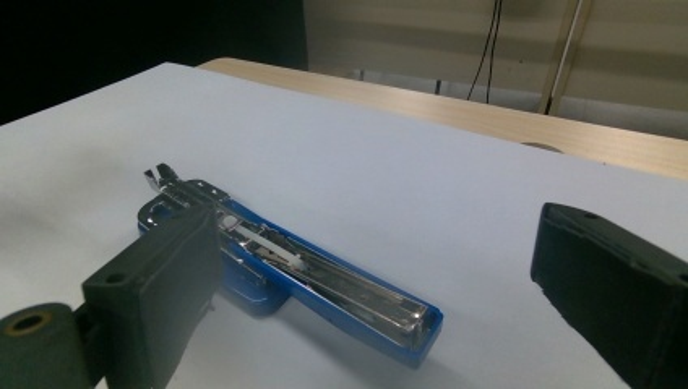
The spot at (231, 38) vs the spot at (21, 170): how much deeper into the scene is the first?

The spot at (231, 38) is farther by 68.4 cm.

The spot at (143, 64) vs the spot at (161, 156): how much deeper into the scene is the first?

The spot at (143, 64) is farther by 50.3 cm.

The spot at (161, 206) vs the spot at (464, 263): how much deeper into the scene is the first?

The spot at (161, 206) is farther by 3.4 cm.

What's the camera's distance to the spot at (51, 154)?

About 35.5 cm from the camera.

Roughly how far is the spot at (464, 263) from the spot at (231, 38) in the actual scene?

My estimate is 103.2 cm.

